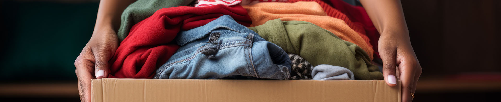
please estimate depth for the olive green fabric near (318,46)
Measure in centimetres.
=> 54.3 cm
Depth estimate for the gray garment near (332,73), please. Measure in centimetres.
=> 47.3 cm
